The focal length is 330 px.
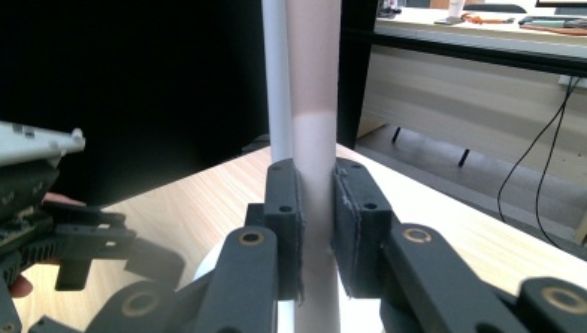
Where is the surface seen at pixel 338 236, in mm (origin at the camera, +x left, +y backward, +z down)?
(-12, -89, 19)

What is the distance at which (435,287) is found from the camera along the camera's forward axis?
0.182 feet

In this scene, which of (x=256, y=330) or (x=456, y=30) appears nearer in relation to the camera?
(x=256, y=330)

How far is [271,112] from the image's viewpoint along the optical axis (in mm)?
245

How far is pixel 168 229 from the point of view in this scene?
0.44 m

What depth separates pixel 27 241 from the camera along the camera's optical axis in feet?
0.62

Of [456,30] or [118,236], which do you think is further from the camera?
[456,30]

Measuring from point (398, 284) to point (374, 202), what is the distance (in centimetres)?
1.9

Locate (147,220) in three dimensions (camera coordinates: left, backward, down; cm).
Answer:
(21.0, -46.0, 7.7)

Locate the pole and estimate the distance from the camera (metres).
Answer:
(274, 70), 0.228 metres

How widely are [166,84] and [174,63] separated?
72mm

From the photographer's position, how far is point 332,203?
9.5 centimetres

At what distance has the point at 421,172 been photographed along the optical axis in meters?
1.71

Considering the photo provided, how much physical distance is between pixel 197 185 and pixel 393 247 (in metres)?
0.50

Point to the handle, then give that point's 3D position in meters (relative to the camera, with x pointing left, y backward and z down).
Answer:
[312, 78], at (-0.005, -0.090, -0.024)

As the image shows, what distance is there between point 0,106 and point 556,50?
4.641ft

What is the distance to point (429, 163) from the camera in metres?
1.77

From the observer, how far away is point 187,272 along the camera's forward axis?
379 mm
